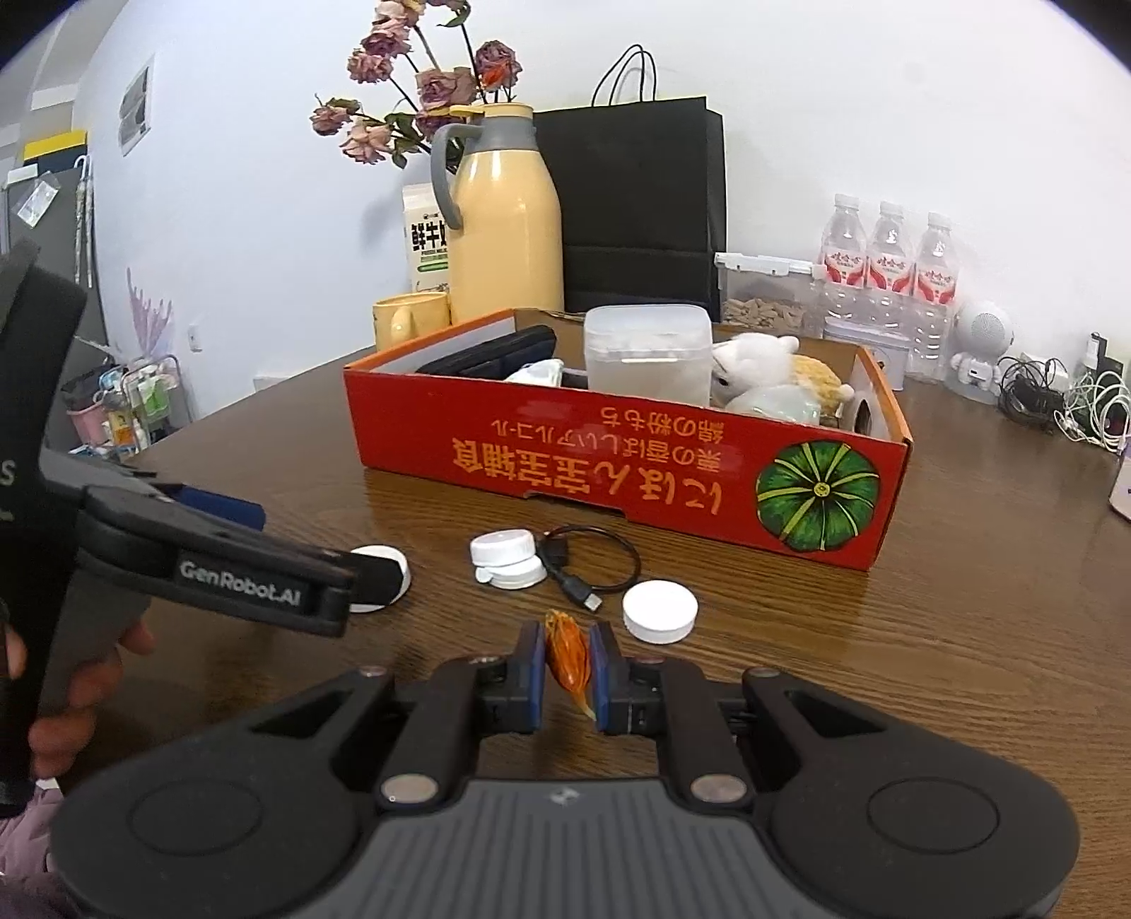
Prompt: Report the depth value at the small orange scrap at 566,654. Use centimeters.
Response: 12.8 cm

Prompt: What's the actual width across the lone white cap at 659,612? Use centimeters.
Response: 3.0 cm

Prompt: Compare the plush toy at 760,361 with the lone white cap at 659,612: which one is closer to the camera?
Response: The lone white cap

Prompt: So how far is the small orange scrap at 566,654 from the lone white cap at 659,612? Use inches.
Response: 3.3 in

